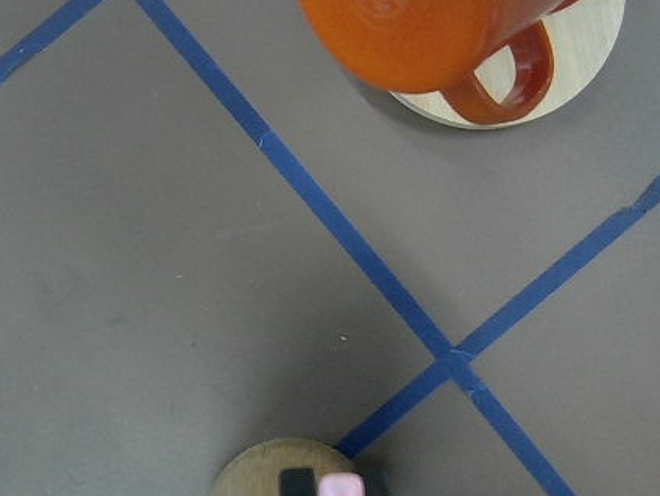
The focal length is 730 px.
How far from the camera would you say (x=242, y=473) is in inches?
11.79

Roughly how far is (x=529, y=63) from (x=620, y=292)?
15.4cm

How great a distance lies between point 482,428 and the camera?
341mm

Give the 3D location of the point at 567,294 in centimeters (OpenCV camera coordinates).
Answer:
(11.0, 2.1, 34.6)

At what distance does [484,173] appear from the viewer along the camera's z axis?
1.128 feet

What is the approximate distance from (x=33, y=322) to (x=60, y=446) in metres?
0.059

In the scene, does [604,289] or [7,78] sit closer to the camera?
[7,78]

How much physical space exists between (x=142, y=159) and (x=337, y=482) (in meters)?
0.220

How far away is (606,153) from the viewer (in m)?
0.349

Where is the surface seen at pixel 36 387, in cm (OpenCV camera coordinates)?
(-13.5, 6.4, 32.5)

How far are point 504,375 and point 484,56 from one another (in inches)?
7.51

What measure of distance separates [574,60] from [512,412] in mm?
163

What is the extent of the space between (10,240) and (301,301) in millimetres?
137

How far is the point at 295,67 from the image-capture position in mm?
338

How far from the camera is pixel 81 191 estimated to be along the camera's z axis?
328 millimetres

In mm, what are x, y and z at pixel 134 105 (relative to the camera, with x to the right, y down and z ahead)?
(-90, -66, 331)

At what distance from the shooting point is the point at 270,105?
33.6 centimetres

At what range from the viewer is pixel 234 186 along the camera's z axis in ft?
1.096

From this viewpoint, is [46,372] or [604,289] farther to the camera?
[604,289]

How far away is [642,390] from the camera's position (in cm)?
34.8
